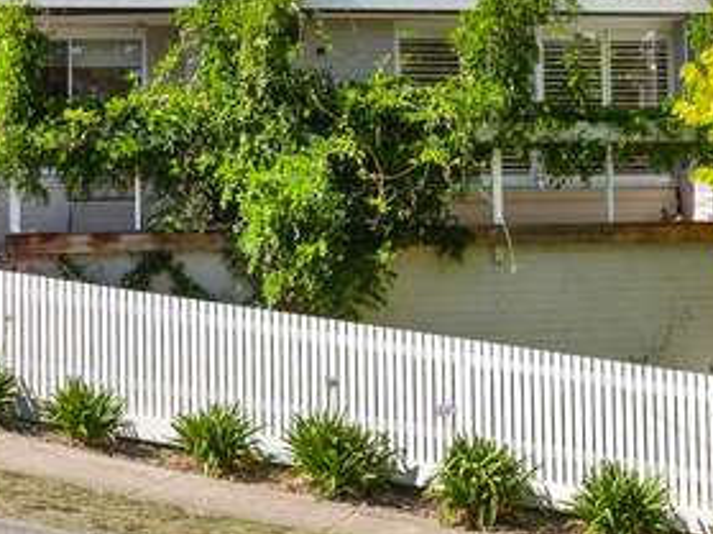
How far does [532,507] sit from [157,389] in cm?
307

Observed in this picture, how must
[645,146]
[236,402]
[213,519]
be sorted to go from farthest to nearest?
[645,146], [236,402], [213,519]

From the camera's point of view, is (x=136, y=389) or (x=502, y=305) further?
(x=502, y=305)

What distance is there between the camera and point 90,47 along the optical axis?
17579mm

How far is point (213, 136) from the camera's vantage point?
48.0 ft

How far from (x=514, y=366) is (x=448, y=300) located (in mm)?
3568

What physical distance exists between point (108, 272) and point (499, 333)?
3.91 meters

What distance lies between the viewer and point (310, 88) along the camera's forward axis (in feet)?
47.7

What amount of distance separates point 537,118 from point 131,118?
12.7ft

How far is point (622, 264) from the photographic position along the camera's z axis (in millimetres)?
16221

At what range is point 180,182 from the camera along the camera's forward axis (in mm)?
14815

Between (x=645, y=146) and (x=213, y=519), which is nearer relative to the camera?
(x=213, y=519)

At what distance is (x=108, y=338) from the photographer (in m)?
12.8

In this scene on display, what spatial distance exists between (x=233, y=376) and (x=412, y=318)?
11.2ft

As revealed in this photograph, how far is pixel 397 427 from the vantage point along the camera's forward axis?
1222 cm

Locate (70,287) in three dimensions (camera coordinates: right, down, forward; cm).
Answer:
(-231, 16, 1284)

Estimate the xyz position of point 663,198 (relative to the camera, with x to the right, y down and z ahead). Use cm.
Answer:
(345, -78, 1784)

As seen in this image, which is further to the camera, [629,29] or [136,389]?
[629,29]

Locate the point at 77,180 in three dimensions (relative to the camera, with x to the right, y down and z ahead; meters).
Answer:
(-2.57, -0.80, 14.56)

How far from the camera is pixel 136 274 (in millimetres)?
14752

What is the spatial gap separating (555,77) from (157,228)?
5.67m

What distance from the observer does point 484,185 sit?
16.0 m

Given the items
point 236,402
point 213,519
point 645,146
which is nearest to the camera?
point 213,519
